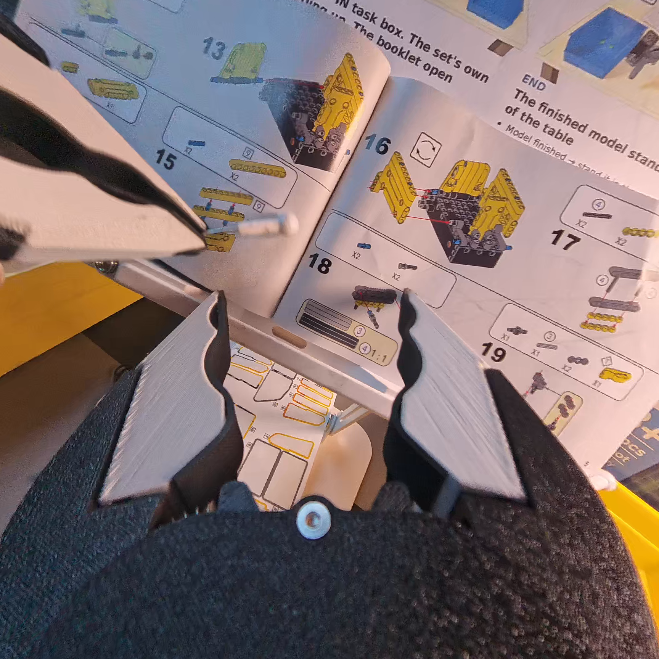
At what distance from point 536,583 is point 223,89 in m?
0.190

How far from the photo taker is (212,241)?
145mm

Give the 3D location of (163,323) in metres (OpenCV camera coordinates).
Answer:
(-0.190, -0.008, 0.342)

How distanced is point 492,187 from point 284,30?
115mm

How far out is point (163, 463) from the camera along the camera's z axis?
6.3 centimetres

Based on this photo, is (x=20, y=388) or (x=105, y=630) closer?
(x=105, y=630)

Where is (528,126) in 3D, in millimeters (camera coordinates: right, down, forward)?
(85, -88, 134)

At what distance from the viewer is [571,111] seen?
132mm

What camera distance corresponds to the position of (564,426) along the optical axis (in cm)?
14.5

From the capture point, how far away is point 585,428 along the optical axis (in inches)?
5.70

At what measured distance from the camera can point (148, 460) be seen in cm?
6.4

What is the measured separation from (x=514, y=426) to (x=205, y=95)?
177mm

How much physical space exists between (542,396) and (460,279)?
0.211 ft

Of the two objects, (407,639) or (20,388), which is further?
(20,388)

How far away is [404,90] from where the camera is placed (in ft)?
0.442

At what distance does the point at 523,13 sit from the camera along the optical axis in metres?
0.132

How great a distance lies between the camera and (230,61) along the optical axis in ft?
0.441

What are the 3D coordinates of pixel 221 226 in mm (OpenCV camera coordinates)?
(-52, -49, 143)

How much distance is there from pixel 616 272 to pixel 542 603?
0.458ft

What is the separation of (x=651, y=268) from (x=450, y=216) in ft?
0.275
